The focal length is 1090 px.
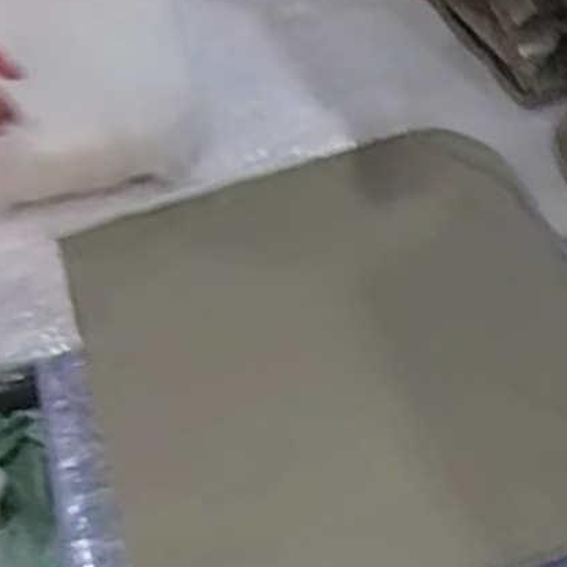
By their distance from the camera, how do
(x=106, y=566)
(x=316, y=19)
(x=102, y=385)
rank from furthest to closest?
(x=316, y=19) > (x=102, y=385) > (x=106, y=566)

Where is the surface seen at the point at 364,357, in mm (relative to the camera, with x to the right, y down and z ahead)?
(72, 66, 970)

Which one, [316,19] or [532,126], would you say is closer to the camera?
[532,126]

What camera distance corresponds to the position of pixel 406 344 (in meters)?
0.972

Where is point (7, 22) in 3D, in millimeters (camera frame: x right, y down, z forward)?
(-369, -349, 1427)

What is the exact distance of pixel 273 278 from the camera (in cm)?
104.6

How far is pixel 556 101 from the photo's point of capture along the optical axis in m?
1.201

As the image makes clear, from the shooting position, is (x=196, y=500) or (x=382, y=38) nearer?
(x=196, y=500)

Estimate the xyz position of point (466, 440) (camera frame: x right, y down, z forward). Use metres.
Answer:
(0.149, 0.127, 0.894)

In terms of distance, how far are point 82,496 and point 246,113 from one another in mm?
503

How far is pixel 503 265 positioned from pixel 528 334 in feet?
0.313

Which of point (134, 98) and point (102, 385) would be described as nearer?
point (102, 385)

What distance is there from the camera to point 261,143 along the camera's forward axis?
1199 mm

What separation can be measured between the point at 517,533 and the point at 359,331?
0.230 metres

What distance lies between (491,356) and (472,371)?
23 millimetres

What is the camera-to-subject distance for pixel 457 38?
1.262m

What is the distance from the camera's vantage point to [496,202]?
1.111 m

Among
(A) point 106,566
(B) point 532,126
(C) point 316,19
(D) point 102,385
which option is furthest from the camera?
(C) point 316,19

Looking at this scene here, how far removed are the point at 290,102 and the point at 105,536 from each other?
0.560 m

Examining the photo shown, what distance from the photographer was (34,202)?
3.776 feet

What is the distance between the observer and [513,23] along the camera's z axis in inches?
47.12

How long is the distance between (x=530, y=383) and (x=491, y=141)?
35.6 cm

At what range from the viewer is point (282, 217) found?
1.108m
